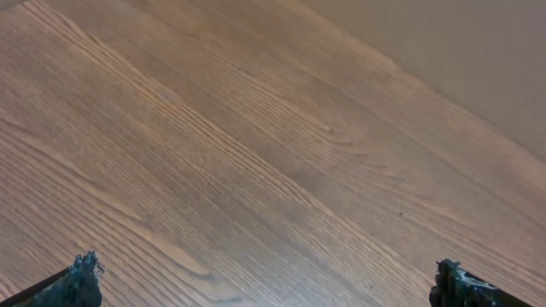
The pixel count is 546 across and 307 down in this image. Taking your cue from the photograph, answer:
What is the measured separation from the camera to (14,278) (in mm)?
328

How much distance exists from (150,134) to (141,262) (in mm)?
164

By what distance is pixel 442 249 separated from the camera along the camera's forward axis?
1.570ft

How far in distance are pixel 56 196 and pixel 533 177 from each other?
0.730m

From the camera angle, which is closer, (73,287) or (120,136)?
(73,287)

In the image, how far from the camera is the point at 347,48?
2.223ft

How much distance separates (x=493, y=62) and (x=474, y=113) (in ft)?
0.334

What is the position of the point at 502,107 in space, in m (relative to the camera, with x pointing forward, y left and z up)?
(0.642, -0.416, 0.083)

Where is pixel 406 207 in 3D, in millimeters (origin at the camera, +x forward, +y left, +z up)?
(503, -189, -76)

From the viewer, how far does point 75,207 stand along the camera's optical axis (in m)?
0.379

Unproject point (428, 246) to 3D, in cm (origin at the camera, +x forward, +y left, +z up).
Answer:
(47.5, -20.9, -12.5)

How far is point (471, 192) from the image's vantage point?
0.555m

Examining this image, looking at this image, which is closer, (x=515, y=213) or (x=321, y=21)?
(x=515, y=213)

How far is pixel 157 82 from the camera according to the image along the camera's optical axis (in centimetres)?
50.5

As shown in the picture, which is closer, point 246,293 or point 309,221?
point 246,293

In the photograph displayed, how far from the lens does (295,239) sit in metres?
0.427

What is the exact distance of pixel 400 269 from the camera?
44.3 centimetres

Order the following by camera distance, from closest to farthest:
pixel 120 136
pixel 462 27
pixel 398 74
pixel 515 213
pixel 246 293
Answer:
pixel 246 293, pixel 120 136, pixel 515 213, pixel 462 27, pixel 398 74

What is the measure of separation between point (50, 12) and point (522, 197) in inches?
31.31

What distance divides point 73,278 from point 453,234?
52.0cm

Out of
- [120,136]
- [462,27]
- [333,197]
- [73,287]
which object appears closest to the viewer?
[73,287]

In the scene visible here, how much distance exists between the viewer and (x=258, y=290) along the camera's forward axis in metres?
0.382
